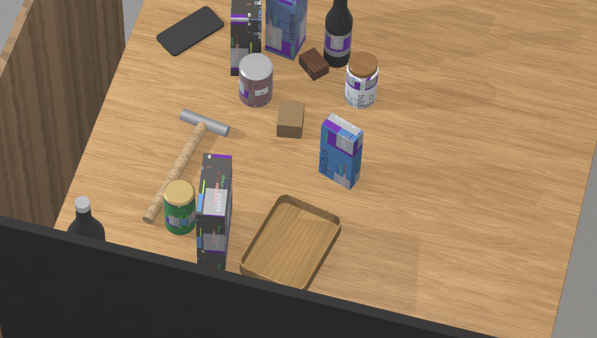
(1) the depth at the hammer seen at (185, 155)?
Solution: 4.54m.
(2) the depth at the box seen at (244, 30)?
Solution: 4.55m.
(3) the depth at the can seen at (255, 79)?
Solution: 4.55m.
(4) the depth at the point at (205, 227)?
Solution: 4.28m.
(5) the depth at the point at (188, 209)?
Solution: 4.38m.
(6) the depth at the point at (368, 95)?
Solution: 4.61m.
